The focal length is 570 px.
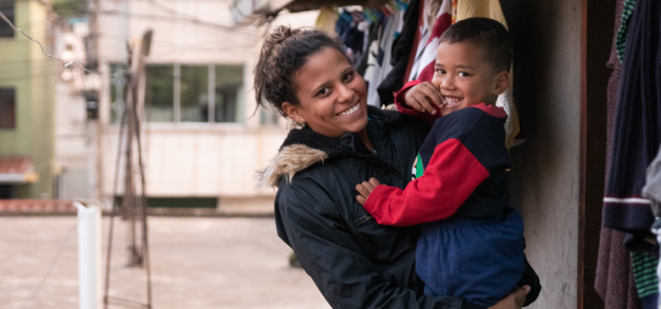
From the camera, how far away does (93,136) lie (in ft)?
50.1

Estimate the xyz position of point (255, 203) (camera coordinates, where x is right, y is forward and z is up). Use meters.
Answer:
(-2.12, 16.08, -1.36)

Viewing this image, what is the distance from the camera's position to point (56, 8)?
15.8 meters

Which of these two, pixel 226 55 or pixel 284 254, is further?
pixel 226 55

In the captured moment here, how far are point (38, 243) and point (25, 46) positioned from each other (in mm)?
10334

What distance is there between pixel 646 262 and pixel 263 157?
584 inches

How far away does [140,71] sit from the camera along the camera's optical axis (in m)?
8.02

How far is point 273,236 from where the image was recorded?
11.5 m

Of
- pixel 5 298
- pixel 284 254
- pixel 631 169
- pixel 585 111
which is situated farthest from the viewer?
pixel 284 254

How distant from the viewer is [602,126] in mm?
2068

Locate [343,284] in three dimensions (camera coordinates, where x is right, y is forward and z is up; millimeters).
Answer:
(35, 1511, -342)

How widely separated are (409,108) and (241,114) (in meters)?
14.4

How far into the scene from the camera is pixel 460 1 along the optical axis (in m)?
2.16

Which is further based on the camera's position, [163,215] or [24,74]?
[24,74]

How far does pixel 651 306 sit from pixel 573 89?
106 centimetres

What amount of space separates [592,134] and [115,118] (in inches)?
606

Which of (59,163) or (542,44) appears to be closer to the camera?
(542,44)

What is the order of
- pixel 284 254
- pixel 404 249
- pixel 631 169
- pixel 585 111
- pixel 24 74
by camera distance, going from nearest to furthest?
pixel 631 169, pixel 404 249, pixel 585 111, pixel 284 254, pixel 24 74

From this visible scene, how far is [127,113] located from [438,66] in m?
5.95

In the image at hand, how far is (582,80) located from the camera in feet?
6.78

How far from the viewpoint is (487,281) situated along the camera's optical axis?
148 centimetres

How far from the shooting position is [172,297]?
665cm

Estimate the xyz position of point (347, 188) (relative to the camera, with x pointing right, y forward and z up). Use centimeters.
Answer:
(5, 165, -10)
